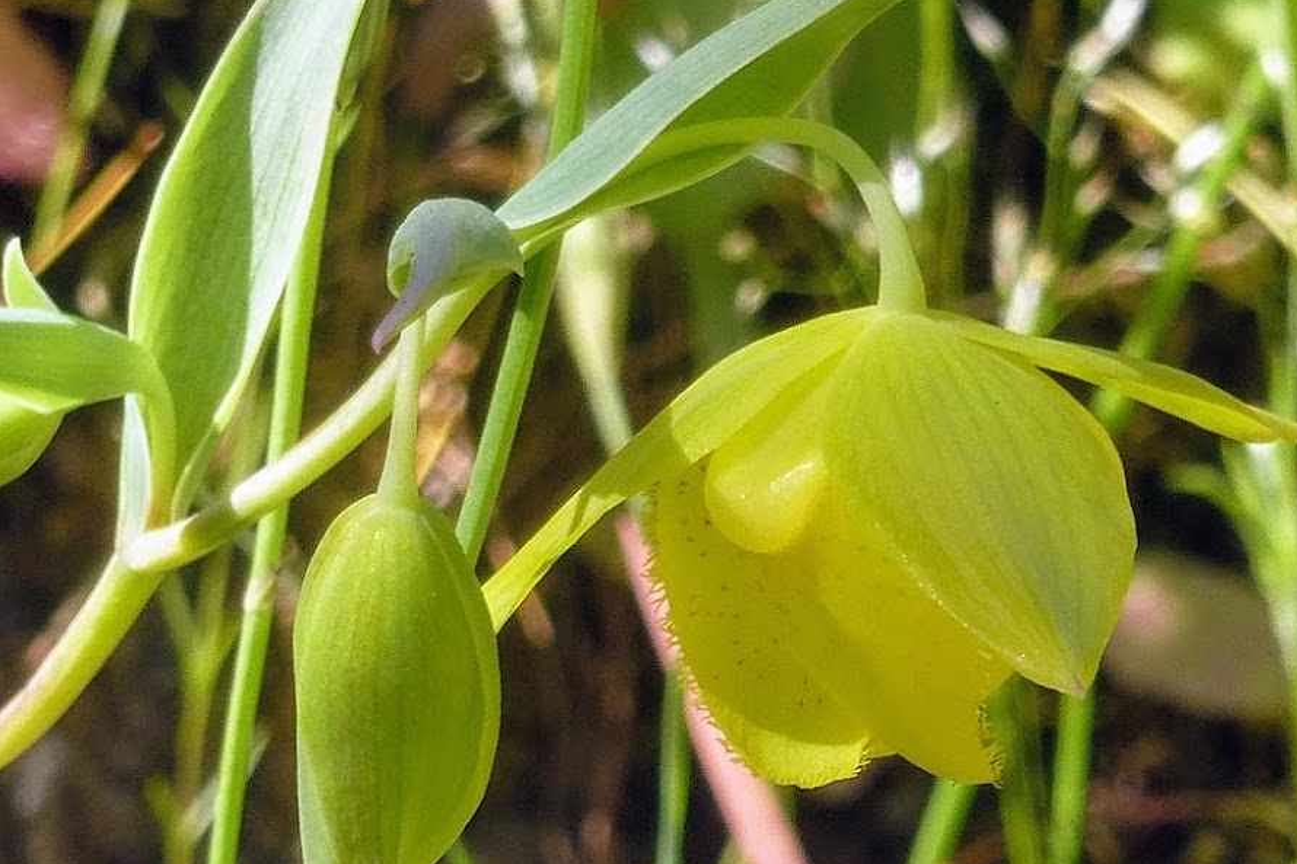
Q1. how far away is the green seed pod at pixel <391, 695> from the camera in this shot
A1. Looks like 123 millimeters.

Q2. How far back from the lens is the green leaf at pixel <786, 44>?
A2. It's roughly 128 millimeters from the lens.

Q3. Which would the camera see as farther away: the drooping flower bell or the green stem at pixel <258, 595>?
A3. The green stem.

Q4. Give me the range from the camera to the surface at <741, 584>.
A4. Roughly 141 millimeters.

